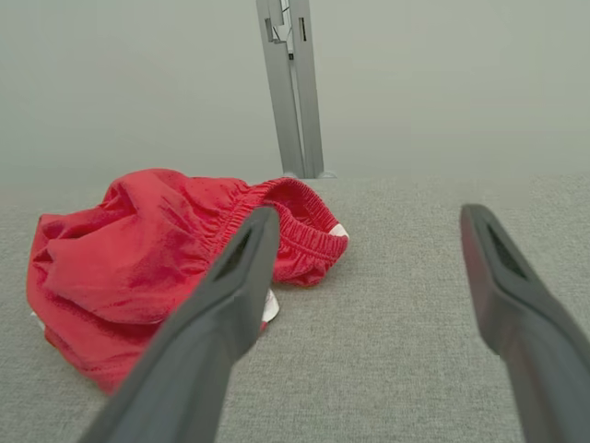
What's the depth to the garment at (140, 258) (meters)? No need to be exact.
0.26 meters
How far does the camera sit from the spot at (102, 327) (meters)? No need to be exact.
0.27 meters
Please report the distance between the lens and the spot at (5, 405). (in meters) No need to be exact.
0.28 meters
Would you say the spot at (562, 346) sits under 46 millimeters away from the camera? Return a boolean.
false
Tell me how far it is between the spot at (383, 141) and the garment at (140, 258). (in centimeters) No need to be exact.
57 centimeters
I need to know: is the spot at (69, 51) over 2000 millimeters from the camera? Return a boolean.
false
